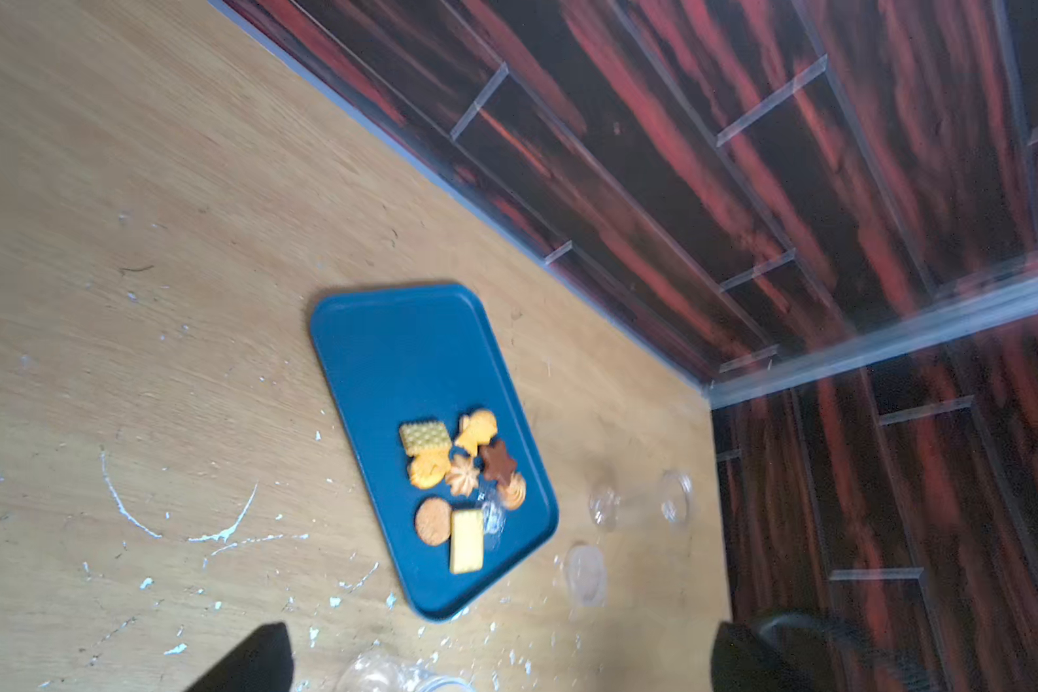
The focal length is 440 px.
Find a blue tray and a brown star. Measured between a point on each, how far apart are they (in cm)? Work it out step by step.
Blue tray: at (407, 347), depth ≈ 47.1 cm
Brown star: at (498, 464), depth ≈ 48.6 cm
Difference across the image ≈ 15.5 cm
Depth difference = 48.6 - 47.1 = 1.5 cm
Total distance = √(difference across the image² + depth difference²) = √(15.5² + 1.5²) = 15.6 cm
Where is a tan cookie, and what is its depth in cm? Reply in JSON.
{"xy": [433, 521], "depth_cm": 42.6}
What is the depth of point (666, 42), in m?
0.441
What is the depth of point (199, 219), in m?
0.374
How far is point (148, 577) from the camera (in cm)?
29.2
